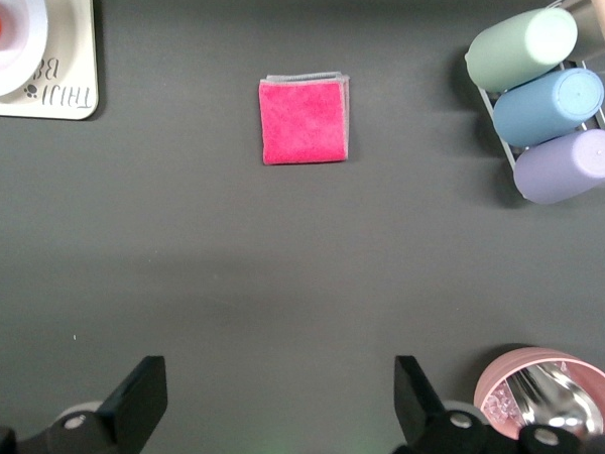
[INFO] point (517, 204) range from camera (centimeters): 56.8
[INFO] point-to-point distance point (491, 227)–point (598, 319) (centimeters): 22.3
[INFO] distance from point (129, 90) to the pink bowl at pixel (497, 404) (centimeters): 73.5
